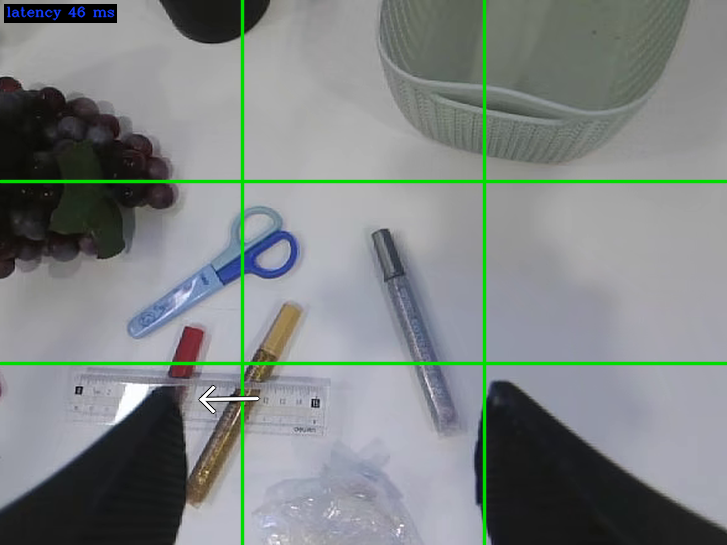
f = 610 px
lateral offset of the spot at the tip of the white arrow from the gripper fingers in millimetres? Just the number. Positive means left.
74
